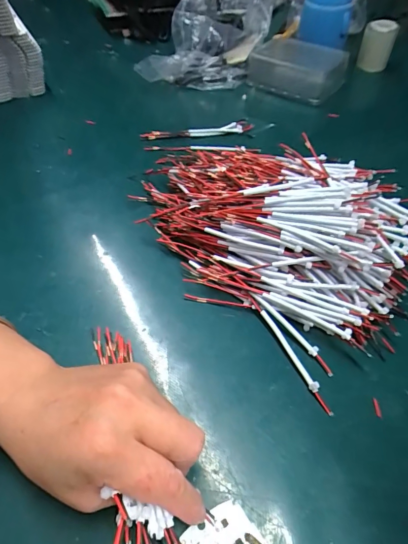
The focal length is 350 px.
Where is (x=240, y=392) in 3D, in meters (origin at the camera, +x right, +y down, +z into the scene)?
(0.028, 0.091, 0.263)

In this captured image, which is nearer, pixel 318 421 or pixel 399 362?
pixel 318 421

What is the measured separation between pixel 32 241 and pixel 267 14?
2.117ft

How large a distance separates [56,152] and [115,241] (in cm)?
18.5

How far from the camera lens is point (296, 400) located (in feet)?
0.852

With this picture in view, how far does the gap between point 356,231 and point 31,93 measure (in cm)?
53.4

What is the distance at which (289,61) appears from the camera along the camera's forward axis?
0.550 metres

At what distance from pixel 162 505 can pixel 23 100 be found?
1.940 ft

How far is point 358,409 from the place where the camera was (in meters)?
0.257

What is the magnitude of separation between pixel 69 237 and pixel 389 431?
332 millimetres

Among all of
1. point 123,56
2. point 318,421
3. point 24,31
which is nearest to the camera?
point 318,421

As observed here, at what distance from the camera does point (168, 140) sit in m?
0.482

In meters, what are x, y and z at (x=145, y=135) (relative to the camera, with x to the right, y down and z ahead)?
(-0.080, -0.186, 0.474)

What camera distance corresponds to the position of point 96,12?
715 millimetres

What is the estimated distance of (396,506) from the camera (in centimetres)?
21.8

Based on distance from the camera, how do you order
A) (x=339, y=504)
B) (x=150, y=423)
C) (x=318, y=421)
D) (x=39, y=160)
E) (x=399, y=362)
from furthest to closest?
(x=39, y=160) → (x=399, y=362) → (x=318, y=421) → (x=339, y=504) → (x=150, y=423)

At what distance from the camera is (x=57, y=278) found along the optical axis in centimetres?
32.9

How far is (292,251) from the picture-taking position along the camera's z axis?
301 mm

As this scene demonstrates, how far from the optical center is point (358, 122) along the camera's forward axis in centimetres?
66.4

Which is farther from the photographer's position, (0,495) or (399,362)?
(399,362)

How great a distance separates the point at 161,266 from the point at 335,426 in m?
0.200

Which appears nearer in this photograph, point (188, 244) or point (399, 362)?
point (399, 362)

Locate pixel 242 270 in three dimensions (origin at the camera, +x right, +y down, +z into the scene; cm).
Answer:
(3.4, -0.1, 31.1)
